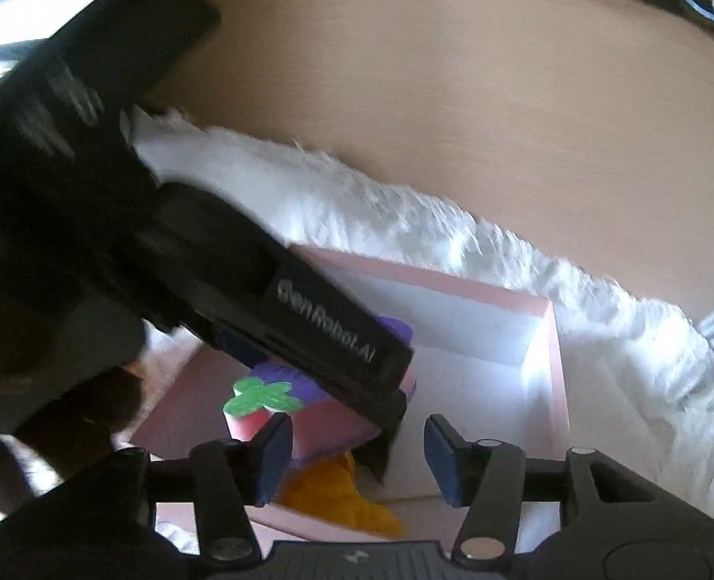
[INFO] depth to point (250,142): 15.1 in
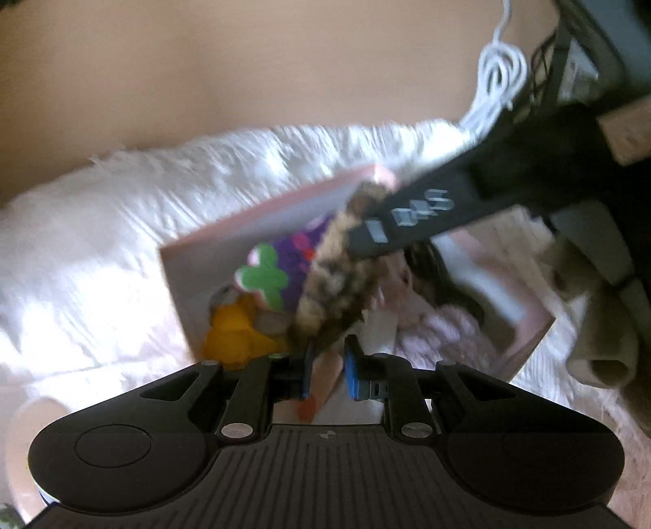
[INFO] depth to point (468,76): 10.4 in
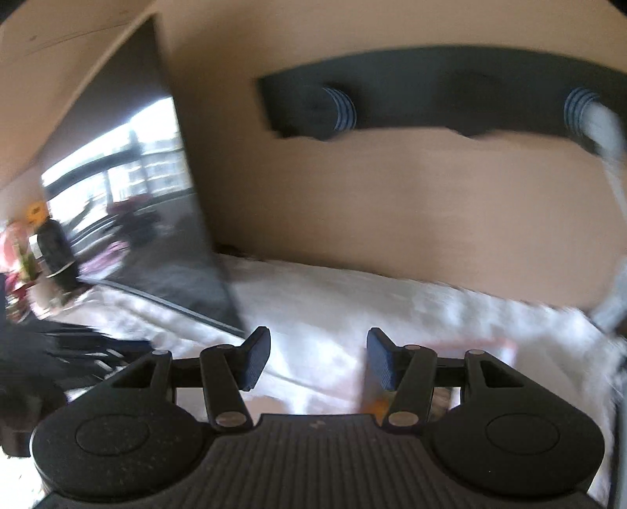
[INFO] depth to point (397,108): 9.8 in
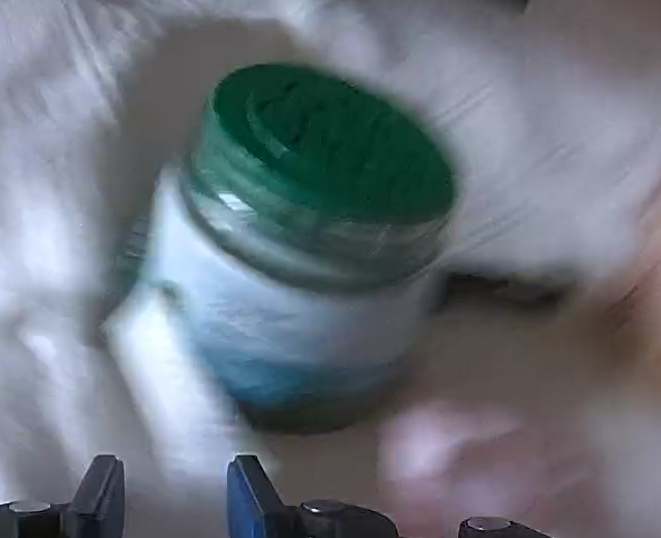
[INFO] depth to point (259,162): 6.2 in
